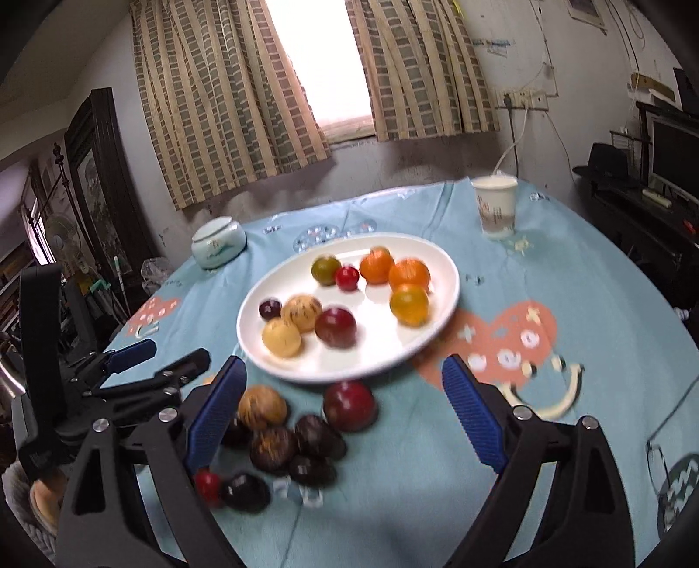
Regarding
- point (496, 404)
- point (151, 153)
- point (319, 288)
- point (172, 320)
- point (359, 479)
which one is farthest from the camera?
point (151, 153)

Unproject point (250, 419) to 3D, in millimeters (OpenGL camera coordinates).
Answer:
(-77, -109, -189)

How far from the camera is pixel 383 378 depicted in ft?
0.733

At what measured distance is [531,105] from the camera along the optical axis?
0.725 m

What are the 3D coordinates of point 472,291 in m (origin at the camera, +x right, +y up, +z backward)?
(0.143, -0.007, -0.280)

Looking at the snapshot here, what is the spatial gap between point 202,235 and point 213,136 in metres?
0.809

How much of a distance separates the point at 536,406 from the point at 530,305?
11.8cm

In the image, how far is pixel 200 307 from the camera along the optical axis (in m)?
0.420

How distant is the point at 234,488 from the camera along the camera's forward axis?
0.455 ft

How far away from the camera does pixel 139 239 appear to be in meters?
1.284

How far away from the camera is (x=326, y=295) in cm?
34.6

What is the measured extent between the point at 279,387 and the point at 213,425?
0.583ft

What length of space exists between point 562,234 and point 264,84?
1.082 metres

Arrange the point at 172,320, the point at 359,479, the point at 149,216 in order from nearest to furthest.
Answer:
the point at 359,479 < the point at 172,320 < the point at 149,216

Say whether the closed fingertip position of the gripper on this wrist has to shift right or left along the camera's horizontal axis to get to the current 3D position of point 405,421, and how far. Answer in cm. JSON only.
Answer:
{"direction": "right", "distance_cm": 4.4}

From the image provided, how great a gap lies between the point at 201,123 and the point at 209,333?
1147 millimetres

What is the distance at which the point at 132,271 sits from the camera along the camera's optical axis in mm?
1288

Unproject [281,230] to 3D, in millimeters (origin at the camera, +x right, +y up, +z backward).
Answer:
(-149, 127, -597)

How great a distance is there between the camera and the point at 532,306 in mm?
229

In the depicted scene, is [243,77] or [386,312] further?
[243,77]

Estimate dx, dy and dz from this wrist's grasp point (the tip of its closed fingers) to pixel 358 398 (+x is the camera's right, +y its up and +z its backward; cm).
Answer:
(0.7, -4.4, -5.0)

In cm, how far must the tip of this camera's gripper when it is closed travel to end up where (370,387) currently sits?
10.6

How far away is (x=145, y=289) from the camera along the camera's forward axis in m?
1.121

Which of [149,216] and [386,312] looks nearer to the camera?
[386,312]

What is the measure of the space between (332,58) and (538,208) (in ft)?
3.193

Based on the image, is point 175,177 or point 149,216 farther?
point 149,216

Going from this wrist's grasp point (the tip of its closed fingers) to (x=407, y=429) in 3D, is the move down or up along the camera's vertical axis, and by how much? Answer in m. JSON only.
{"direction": "down", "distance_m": 0.071}
